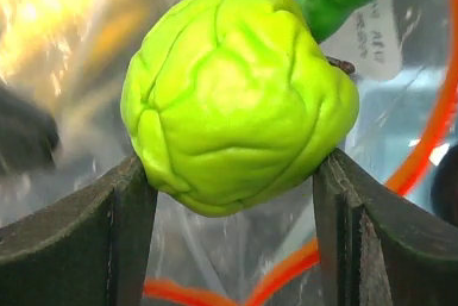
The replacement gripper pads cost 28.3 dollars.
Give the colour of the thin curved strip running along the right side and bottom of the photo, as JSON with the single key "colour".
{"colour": "orange"}

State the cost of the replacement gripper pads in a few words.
28.3 dollars

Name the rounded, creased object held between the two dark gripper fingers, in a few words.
A wrinkled toy ball

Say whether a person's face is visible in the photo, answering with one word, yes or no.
No

